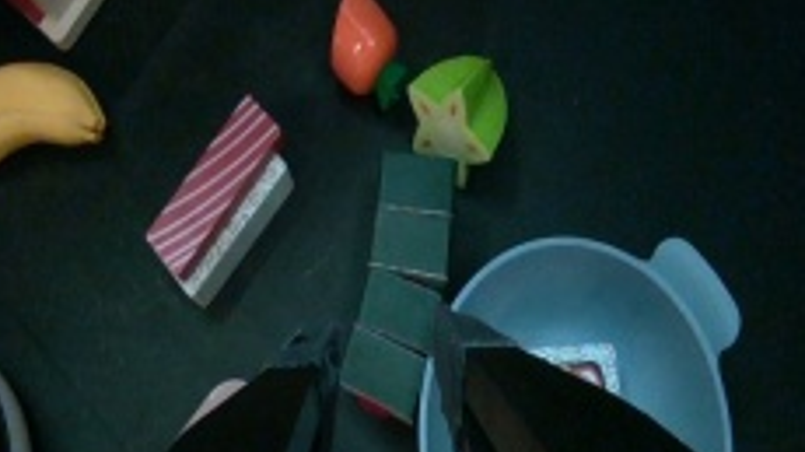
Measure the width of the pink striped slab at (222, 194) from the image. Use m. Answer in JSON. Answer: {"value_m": 0.027}
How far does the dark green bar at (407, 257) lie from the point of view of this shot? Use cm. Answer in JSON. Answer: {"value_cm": 25.7}
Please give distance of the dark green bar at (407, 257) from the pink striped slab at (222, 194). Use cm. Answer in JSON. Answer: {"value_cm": 9.9}
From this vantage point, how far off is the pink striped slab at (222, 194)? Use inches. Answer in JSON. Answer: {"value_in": 11.1}
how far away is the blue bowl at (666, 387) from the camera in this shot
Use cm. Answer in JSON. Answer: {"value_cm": 23.9}
